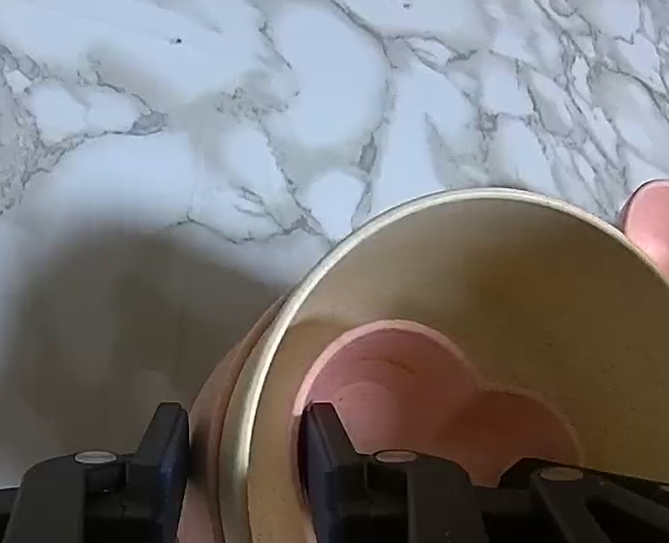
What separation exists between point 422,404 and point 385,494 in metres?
0.07

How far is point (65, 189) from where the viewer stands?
0.24 m

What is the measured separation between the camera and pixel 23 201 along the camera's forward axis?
0.756 ft

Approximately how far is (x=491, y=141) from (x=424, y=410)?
193mm

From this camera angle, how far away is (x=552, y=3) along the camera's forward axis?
1.406 ft

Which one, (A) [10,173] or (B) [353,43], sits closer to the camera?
(A) [10,173]

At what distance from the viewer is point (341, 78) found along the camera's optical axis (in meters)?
0.32

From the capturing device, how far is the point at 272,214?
269 mm

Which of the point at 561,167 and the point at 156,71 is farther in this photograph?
the point at 561,167

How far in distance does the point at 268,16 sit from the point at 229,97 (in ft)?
0.18

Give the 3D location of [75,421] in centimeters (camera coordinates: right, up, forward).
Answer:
(-7.4, -4.4, 20.7)

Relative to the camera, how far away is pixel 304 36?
0.32 metres

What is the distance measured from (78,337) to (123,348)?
0.01m

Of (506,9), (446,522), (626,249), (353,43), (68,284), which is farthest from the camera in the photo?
(506,9)

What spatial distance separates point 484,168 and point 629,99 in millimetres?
148

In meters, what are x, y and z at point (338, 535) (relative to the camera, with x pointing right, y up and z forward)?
(0.001, -0.037, 0.102)

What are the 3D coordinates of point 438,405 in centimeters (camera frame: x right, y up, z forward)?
(2.5, -3.2, 18.0)

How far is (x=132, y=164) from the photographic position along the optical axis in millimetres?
254

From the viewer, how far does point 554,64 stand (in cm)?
39.5

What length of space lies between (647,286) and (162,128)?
0.18 m

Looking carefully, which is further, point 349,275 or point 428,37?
point 428,37

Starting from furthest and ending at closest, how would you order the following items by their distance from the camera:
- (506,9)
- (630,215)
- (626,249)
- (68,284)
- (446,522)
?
(506,9), (630,215), (68,284), (626,249), (446,522)

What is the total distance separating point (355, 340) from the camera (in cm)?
16.7
